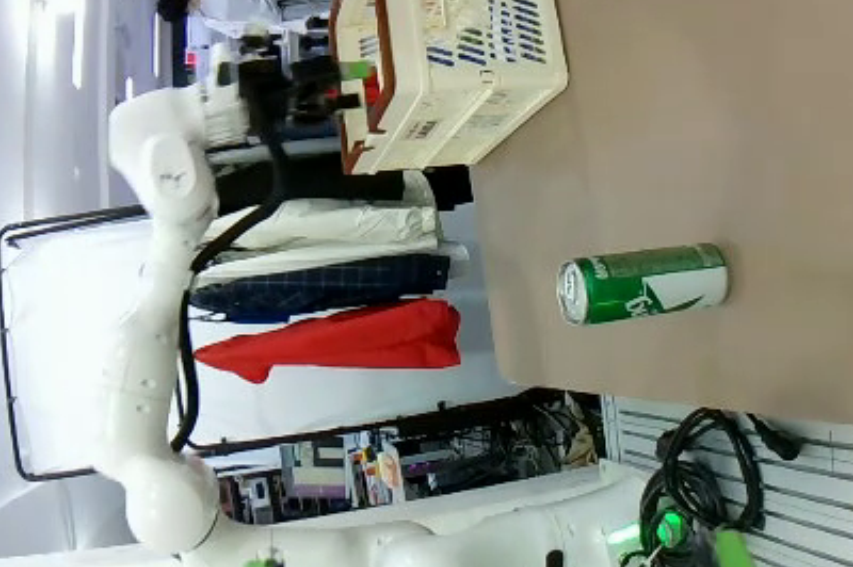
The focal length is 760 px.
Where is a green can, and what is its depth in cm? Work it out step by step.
Location: (642, 284)
Edges: (557, 295), (728, 274)
Apparent span = √((728 - 557)² + (295 - 274)²) = 172 px
Physical span ≈ 14.0 cm
Distance = focal length × physical span / apparent span = 760 × 14.0 / 172 = 61.9 cm
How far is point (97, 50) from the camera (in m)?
5.38
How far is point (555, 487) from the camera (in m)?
2.26
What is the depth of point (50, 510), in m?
3.51
